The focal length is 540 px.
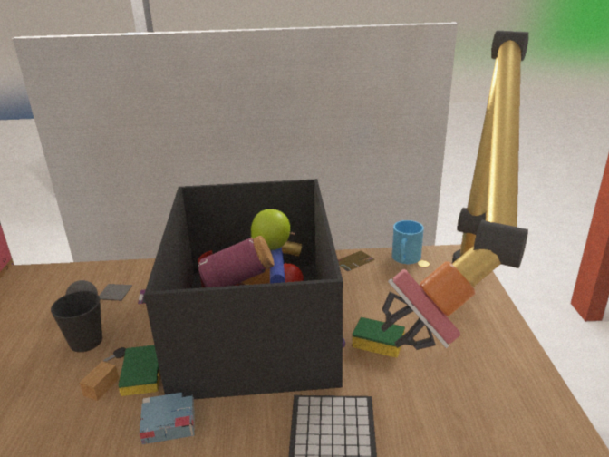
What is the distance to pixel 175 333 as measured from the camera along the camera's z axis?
33.12 inches

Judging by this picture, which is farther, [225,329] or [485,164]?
[485,164]

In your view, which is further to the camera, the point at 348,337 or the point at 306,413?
the point at 348,337

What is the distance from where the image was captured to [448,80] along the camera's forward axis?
1.50m

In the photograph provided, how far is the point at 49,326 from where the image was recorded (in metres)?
1.09

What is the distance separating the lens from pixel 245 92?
1498 mm

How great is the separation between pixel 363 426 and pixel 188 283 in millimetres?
517

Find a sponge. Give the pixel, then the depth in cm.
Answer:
(140, 371), 93.7 cm

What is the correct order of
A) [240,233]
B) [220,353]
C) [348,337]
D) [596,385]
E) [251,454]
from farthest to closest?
[596,385], [240,233], [348,337], [220,353], [251,454]

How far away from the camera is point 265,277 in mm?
1195

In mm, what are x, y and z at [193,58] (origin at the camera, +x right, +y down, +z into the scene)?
(-299, -457, 1448)

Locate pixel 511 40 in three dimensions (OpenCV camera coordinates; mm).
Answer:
(415, -376, 1074)

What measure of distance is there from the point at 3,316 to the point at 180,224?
16.65 inches

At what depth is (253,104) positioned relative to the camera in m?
1.51

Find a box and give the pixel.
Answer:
[167,417]

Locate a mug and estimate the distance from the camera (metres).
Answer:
(407, 243), 1.239 metres

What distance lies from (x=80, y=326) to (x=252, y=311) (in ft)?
1.21

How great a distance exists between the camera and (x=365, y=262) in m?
1.27

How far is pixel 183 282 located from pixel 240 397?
0.967ft

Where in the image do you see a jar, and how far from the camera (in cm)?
(236, 263), 89.4 cm

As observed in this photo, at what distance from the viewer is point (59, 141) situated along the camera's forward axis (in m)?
1.54
